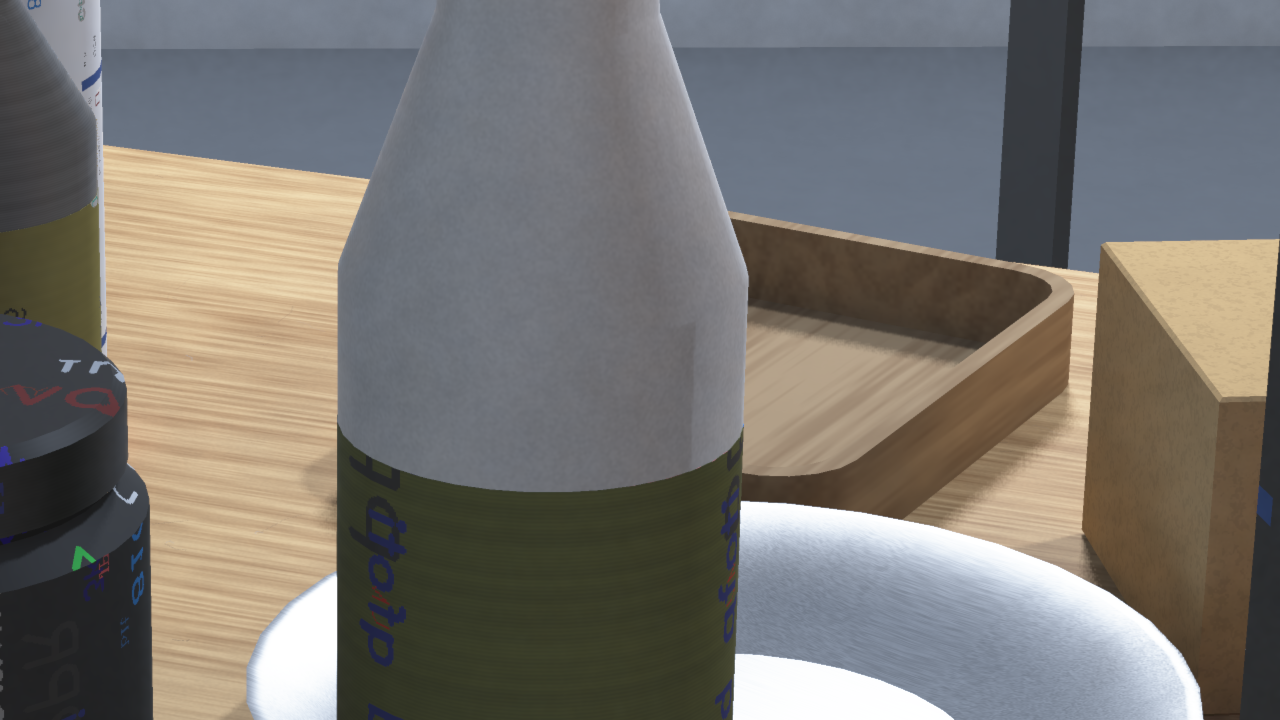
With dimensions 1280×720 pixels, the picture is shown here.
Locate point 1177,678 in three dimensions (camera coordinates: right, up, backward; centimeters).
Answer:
(9.9, -5.9, -75.1)

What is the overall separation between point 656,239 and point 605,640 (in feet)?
0.193

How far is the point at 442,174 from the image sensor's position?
1.880ft

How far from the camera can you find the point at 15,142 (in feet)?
2.553

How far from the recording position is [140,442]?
35.74 inches

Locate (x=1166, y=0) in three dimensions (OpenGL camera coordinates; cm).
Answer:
(54.7, 37.3, -424.5)

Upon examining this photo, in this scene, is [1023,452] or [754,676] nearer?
[754,676]

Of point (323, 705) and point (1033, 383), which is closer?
point (323, 705)

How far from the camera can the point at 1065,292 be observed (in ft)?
3.121

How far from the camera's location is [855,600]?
0.805m

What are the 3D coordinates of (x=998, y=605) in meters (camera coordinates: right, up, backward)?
(0.070, -0.048, -0.794)

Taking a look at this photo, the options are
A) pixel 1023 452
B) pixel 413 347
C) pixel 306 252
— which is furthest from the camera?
pixel 306 252

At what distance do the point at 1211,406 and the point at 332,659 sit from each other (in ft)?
0.562

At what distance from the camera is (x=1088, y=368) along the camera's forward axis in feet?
3.179

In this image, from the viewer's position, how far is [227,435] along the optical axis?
35.95 inches

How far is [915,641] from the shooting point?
0.794m

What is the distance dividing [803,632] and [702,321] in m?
0.231

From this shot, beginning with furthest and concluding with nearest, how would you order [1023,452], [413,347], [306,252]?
[306,252]
[1023,452]
[413,347]

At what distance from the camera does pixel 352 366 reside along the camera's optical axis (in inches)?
23.15

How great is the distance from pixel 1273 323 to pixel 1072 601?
0.170 m

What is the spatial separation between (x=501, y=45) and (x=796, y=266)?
42.8 centimetres

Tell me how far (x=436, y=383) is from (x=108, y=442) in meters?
0.058
